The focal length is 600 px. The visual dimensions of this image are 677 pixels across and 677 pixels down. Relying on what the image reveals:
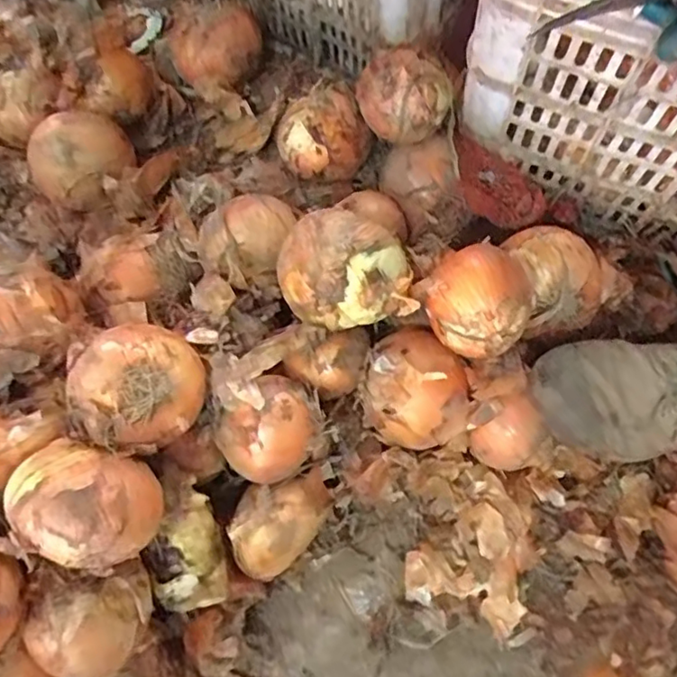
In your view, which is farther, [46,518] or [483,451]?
[483,451]

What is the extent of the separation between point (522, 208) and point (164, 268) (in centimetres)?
34.6

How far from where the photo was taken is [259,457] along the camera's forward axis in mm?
494

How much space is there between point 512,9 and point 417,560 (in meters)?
0.458

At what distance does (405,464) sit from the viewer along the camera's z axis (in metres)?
0.542

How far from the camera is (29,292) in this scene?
49.9cm

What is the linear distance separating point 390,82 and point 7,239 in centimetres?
44.4

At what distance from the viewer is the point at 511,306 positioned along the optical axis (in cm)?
46.7

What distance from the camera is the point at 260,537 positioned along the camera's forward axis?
1.646ft

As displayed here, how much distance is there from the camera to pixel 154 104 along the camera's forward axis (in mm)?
722

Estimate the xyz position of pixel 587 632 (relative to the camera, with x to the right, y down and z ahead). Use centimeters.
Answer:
(22.0, 25.8, 53.2)

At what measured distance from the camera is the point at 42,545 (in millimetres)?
421

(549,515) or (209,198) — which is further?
(209,198)

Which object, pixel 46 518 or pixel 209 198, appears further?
pixel 209 198

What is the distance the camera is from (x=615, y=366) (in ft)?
1.624

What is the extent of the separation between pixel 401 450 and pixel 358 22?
45.9 centimetres

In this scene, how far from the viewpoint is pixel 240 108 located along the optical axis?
718 mm

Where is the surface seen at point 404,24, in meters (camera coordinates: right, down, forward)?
(0.067, -0.320, 0.592)

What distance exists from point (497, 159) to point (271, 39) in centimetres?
35.7

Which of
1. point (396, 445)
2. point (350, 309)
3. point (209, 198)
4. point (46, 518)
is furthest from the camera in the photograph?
point (209, 198)

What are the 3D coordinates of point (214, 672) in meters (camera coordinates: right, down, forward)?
(-0.103, 0.280, 0.537)

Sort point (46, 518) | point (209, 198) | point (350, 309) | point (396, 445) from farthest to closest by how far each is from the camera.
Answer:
point (209, 198), point (396, 445), point (350, 309), point (46, 518)

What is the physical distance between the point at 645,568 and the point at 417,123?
0.453m
